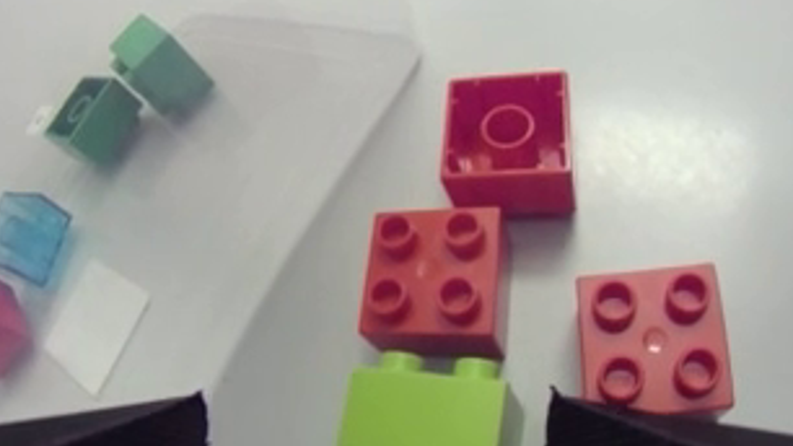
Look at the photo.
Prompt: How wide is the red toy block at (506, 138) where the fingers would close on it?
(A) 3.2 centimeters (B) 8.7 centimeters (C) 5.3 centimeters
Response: A

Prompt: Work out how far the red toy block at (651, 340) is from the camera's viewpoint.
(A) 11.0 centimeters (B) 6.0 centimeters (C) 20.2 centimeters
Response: A

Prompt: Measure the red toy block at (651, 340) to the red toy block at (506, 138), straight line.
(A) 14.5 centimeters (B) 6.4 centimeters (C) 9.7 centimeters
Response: B

